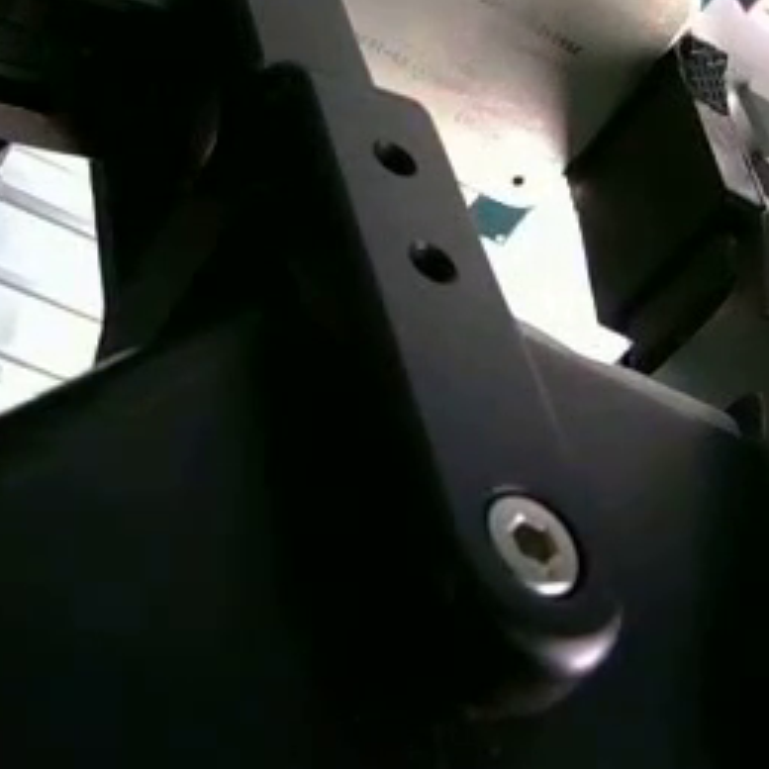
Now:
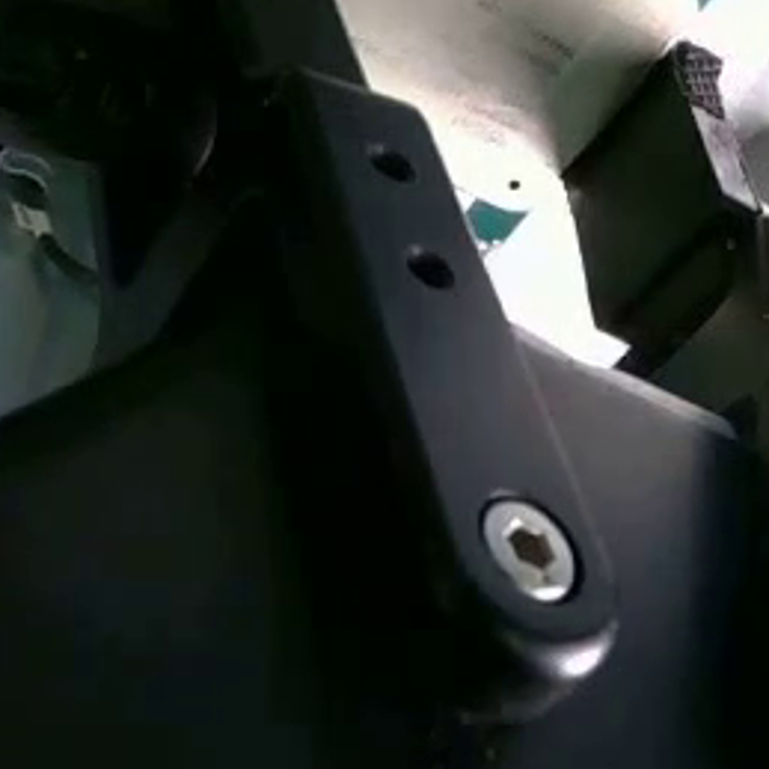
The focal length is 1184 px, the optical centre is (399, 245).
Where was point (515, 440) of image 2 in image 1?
on the gripper
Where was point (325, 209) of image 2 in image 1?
on the gripper
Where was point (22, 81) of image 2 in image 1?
on the gripper
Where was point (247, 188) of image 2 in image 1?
on the gripper
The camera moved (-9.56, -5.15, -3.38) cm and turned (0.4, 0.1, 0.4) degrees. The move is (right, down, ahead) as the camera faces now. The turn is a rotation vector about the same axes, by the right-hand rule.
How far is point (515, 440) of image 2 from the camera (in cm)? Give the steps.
Same point in image 1: it moves with the camera, so can't triangulate
Depth ≈ 7.5 cm
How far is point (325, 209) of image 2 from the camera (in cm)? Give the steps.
Same point in image 1: it moves with the camera, so can't triangulate
Depth ≈ 8.4 cm
